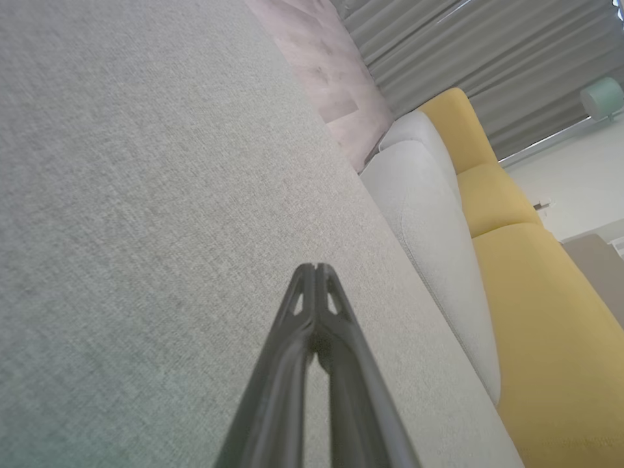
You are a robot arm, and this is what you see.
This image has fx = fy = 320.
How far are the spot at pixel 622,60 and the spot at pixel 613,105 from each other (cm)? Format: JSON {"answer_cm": 48.5}
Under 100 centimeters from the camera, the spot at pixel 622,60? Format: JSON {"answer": false}
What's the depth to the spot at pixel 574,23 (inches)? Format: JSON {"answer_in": 105.3}
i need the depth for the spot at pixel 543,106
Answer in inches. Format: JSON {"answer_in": 118.4}
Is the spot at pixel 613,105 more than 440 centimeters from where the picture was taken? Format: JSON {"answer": false}
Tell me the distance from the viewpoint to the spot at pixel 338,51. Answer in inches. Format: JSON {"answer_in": 98.6}
